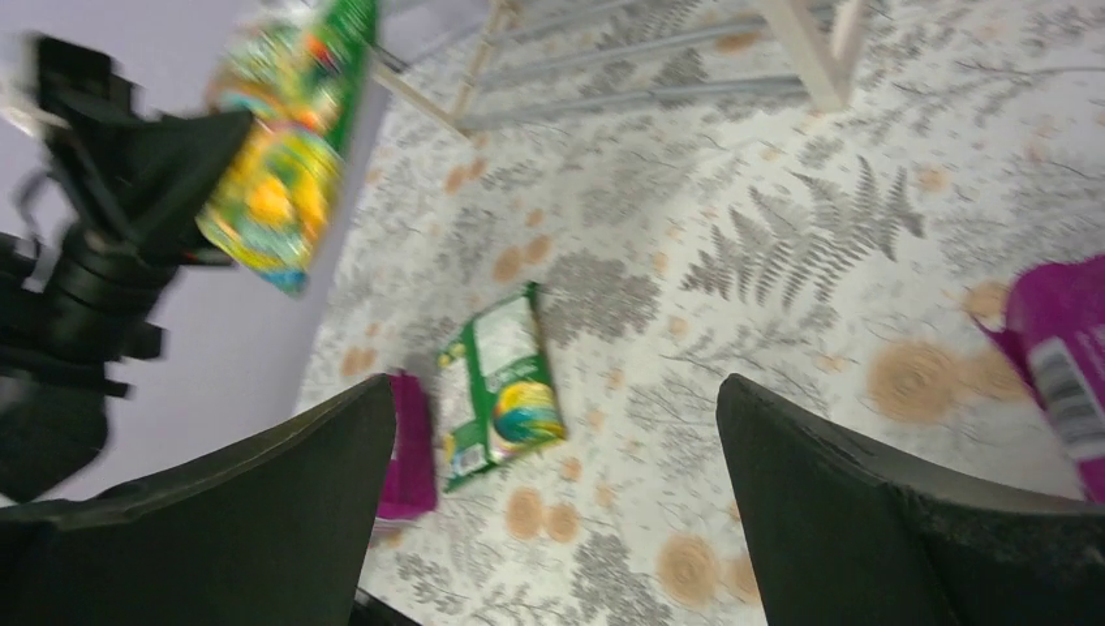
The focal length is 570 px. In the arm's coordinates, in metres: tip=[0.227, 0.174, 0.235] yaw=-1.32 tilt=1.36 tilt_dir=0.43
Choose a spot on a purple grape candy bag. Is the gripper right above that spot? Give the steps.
Purple grape candy bag: pixel (1049, 342)
Spot straight below the gripper: (832, 483)
Gap right in the picture: about 0.107 m
Gap up in the picture: about 0.036 m
Picture right, in the arm's axes = (cos(yaw), sin(yaw)) = (cos(-1.32), sin(-1.32)) = (0.248, -0.969)
Picture up, in the arm's axes = (-sin(yaw), cos(yaw)) = (0.969, 0.248)
Move = gap right * picture right + gap up * picture up = 0.107 * (0.248, -0.969) + 0.036 * (0.969, 0.248) = (0.061, -0.095) m
Goal = tip + move = (0.227, 0.174) + (0.061, -0.095) = (0.288, 0.079) m
Distance to move = sqrt(0.061^2 + (-0.095)^2) = 0.113 m
Lined up (within 0.02 m)? 0.113 >= 0.02, so no
